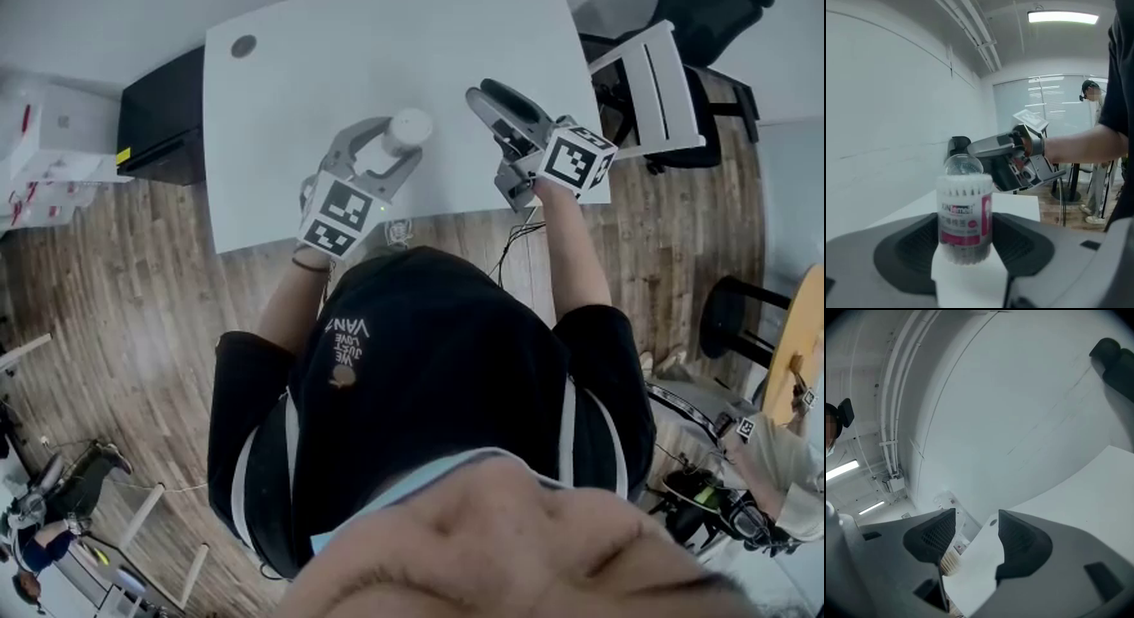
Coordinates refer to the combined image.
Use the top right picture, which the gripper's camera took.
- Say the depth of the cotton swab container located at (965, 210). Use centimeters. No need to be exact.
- About 7 cm from the camera.
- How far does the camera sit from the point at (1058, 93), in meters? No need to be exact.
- Estimated at 2.06 m.
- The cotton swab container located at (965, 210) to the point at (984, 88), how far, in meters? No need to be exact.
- Straight line: 2.98 m.
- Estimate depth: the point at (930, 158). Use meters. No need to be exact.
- Roughly 0.96 m from the viewpoint.
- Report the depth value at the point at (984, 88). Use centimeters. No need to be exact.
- It's roughly 253 cm from the lens.
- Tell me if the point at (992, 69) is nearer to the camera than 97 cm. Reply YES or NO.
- NO.
